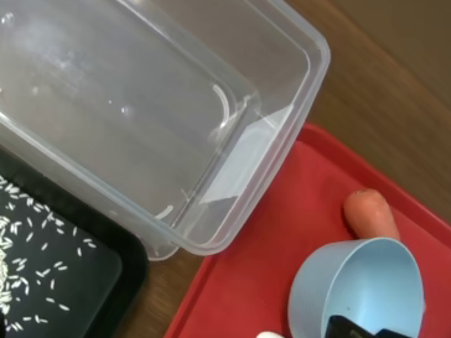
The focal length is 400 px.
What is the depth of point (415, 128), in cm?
44.2
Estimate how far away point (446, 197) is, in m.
0.437
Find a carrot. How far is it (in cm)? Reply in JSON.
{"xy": [367, 209], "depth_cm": 35.5}
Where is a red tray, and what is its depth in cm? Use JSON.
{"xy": [234, 303], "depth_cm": 33.5}
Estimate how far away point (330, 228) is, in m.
0.378
